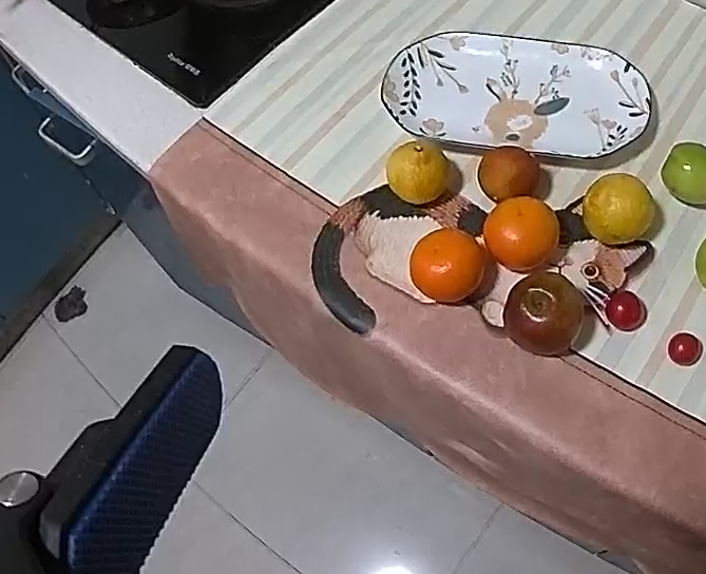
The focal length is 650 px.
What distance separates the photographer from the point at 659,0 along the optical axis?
0.673 meters

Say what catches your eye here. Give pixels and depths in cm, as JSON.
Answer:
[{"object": "oval plate", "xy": [518, 95], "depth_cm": 63.6}, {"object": "yellow citrus", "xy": [418, 172], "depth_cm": 56.9}, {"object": "brownish fruit", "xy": [508, 172], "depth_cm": 54.9}, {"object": "dark red apple", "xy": [545, 311], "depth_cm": 47.8}, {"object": "cat-shaped mat", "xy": [365, 235], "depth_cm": 60.4}]

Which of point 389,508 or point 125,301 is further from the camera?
point 125,301

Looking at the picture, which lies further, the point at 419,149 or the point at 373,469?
the point at 373,469

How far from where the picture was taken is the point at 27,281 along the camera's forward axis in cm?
152.3

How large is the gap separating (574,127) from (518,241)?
0.551 ft

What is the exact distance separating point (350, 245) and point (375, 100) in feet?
0.591

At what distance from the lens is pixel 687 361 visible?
477 millimetres

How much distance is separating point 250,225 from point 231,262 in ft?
0.230

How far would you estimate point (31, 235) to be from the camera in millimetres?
1460

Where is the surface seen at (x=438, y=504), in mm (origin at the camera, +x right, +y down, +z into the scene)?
(151, 434, 1224)

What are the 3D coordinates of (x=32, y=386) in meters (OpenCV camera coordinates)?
(-0.834, 0.287, 1.522)

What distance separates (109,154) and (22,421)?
3.342 feet

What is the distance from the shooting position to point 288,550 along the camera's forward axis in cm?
124.2

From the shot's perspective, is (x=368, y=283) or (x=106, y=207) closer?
(x=368, y=283)

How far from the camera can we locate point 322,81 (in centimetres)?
70.9

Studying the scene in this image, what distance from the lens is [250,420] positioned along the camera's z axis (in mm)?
1381

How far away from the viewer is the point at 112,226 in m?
1.670
